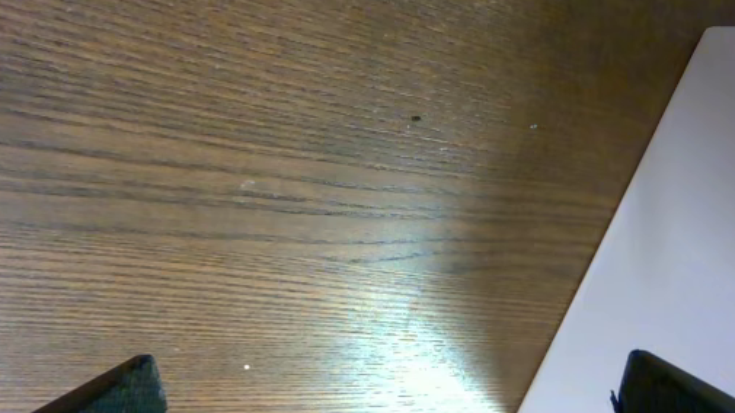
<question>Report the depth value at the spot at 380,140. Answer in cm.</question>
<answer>15.2 cm.</answer>
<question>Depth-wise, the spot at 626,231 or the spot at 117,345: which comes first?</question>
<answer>The spot at 117,345.</answer>
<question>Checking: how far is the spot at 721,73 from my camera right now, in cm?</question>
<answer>16.1 cm.</answer>
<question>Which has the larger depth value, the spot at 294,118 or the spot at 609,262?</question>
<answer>The spot at 609,262.</answer>
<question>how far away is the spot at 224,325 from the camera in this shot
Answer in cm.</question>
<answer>15.9 cm.</answer>
